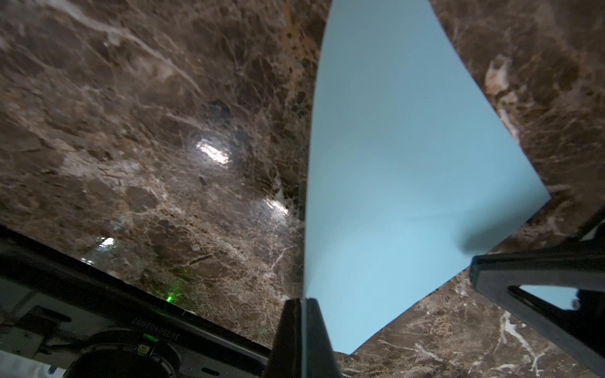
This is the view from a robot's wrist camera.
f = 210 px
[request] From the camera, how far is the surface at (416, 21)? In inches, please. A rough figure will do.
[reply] 4 inches
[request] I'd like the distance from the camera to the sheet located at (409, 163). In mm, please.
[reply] 119 millimetres
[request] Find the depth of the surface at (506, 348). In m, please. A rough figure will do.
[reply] 0.21 metres
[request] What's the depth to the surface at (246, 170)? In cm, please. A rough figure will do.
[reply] 12 centimetres
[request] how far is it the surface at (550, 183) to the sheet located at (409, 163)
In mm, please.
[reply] 97 millimetres
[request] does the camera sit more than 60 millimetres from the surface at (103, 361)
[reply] yes
